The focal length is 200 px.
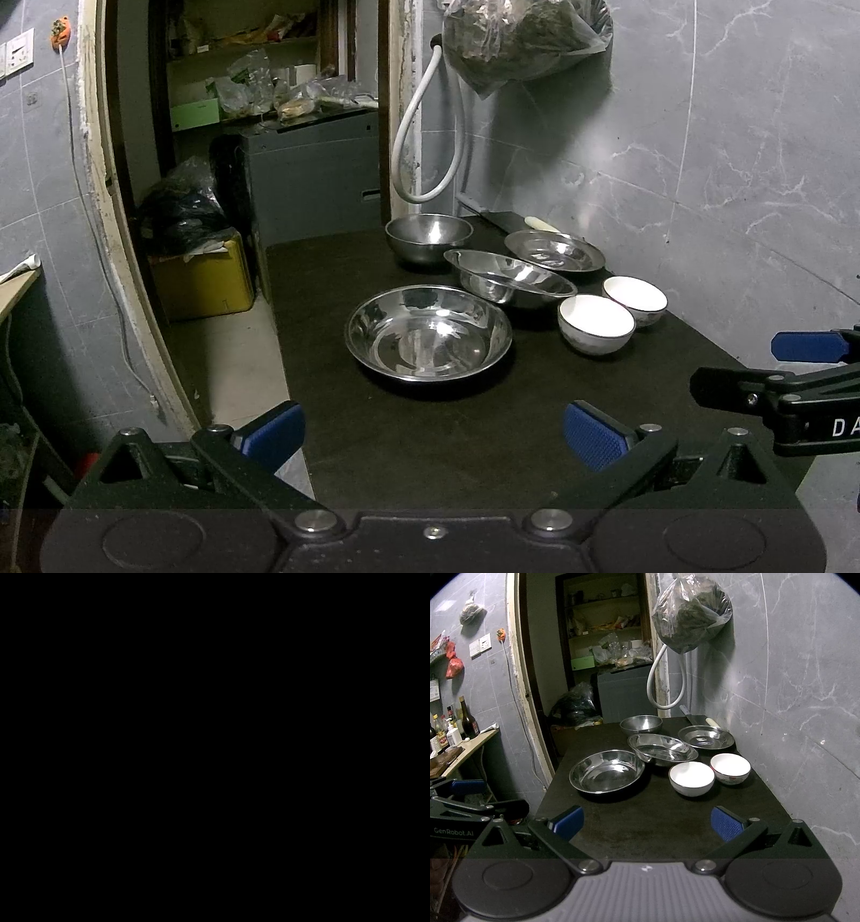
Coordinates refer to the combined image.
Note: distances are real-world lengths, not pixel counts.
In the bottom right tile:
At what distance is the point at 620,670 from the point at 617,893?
137.2 centimetres

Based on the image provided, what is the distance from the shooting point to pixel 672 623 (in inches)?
17.62

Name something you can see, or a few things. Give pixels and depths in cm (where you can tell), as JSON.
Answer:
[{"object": "white hose", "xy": [649, 680], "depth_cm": 79.0}, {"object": "deep steel bowl", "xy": [641, 725]}, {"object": "wide shiny steel plate", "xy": [607, 771], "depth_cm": 46.1}, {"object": "plastic bag", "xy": [690, 613], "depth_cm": 38.9}, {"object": "walls", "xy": [793, 680], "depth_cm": 24.8}, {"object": "dark bench", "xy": [658, 828], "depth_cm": 31.5}]

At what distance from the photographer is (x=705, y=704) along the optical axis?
72.3cm

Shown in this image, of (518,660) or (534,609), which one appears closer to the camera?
(518,660)

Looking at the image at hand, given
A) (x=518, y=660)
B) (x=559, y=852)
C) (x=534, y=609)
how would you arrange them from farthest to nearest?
(x=534, y=609) → (x=518, y=660) → (x=559, y=852)

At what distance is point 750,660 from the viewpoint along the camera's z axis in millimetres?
364

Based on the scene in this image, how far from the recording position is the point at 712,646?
545mm

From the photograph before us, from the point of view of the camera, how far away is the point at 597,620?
1674 mm

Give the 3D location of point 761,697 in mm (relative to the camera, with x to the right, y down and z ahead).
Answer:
(236, -129, 358)

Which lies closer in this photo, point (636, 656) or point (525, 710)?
point (525, 710)

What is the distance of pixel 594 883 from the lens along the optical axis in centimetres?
4.5

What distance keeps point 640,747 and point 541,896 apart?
457 millimetres

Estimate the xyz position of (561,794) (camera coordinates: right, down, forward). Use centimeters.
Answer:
(-19.5, 8.0, 40.5)

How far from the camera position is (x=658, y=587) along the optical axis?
2.218ft

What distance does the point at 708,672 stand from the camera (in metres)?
0.629

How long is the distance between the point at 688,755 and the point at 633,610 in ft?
6.464

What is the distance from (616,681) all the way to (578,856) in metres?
1.326
